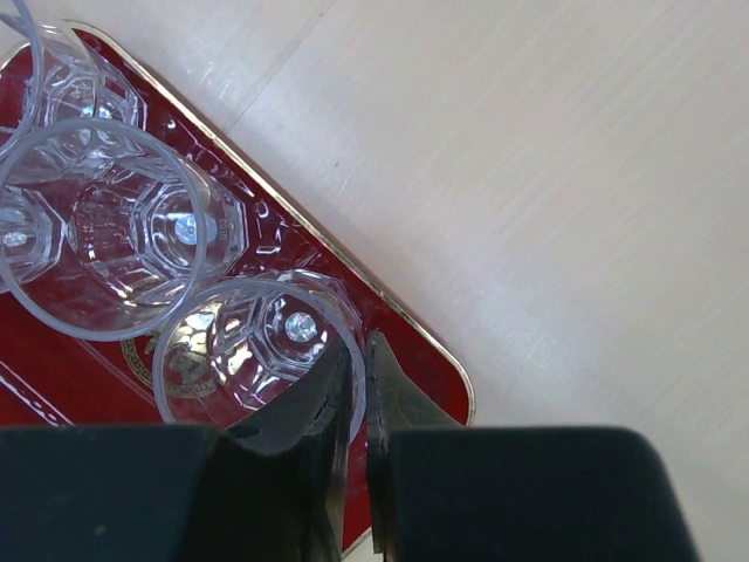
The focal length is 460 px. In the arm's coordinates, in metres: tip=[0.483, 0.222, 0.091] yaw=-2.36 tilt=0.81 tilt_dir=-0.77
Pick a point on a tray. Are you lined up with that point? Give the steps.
Tray: at (61, 379)
Going straight down, the gripper lands at: (367, 321)
Offset right in the image ~ -0.143 m
Offset up in the image ~ -0.027 m
Image right, in the arm's axes = (cos(yaw), sin(yaw)) = (cos(-2.36), sin(-2.36)) = (-0.710, -0.704)
Image up, in the arm's axes = (-sin(yaw), cos(yaw)) = (0.704, -0.710)
Move = offset right * image right + offset up * image up = -0.143 * (-0.710, -0.704) + (-0.027) * (0.704, -0.710) = (0.083, 0.120) m
Target = tip + move = (0.483, 0.222) + (0.083, 0.120) = (0.566, 0.342) m
Length of the move = sqrt(0.083**2 + 0.120**2) = 0.146 m
Lined up (within 0.02 m)? 0.146 >= 0.02, so no
